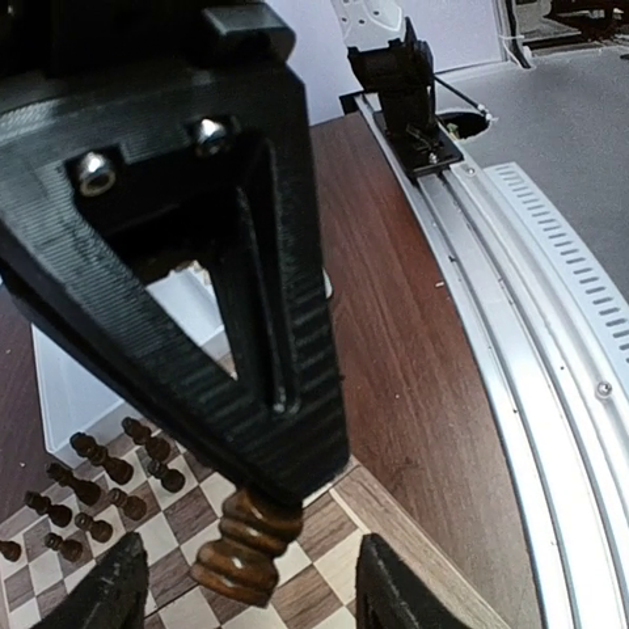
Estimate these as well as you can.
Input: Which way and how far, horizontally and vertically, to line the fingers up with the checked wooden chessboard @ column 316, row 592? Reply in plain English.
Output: Shift 32 mm to the right and 116 mm down.
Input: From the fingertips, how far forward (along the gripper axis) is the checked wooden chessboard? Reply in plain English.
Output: Close to 60 mm.
